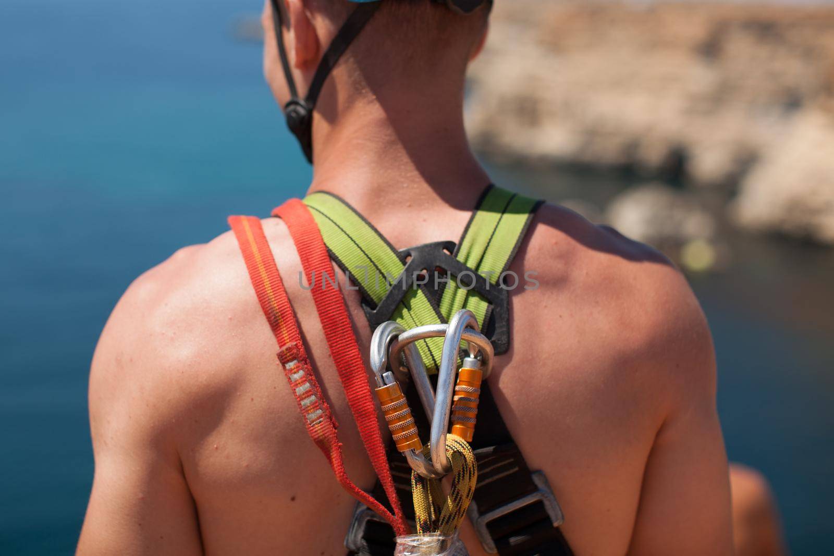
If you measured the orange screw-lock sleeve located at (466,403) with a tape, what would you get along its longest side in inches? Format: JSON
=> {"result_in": 1.9}
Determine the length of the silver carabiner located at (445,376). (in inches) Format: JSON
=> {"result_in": 4.4}
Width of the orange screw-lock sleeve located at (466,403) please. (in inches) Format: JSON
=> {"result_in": 0.7}
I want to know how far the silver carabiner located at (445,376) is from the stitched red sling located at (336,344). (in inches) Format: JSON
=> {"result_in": 3.8}
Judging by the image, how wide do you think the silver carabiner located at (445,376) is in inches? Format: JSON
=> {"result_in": 2.7}
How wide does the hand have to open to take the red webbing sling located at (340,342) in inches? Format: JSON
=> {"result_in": 0.8}
